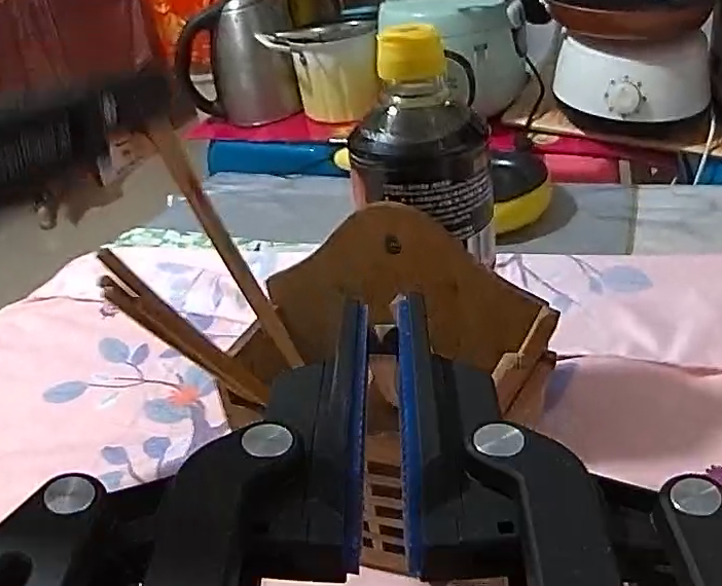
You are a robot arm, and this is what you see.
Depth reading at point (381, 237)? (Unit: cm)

29.1

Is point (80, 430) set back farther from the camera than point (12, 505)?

Yep.

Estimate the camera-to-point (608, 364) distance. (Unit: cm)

43.4

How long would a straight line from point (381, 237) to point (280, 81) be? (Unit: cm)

79.7

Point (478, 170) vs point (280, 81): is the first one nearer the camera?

Yep.

